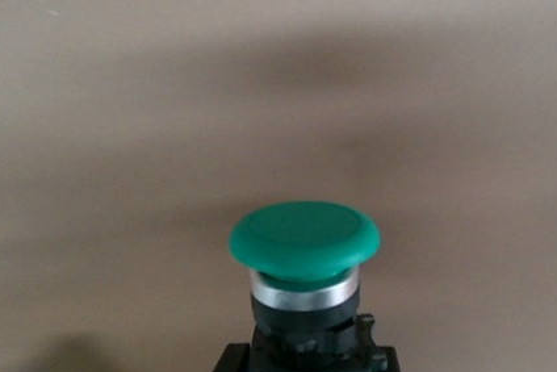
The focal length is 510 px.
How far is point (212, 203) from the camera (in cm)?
30.4
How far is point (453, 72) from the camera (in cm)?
26.9
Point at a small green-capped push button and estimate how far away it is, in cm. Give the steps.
Position in the image: (301, 245)
Edges: (229, 245), (377, 245)
Size in the image = 377 - 229 = 148 px
Actual size ≈ 3.8 cm
Distance from the camera = focal length * actual size / size in the image = 510 * 3.8 / 148 = 13.1 cm
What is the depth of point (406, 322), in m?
0.32
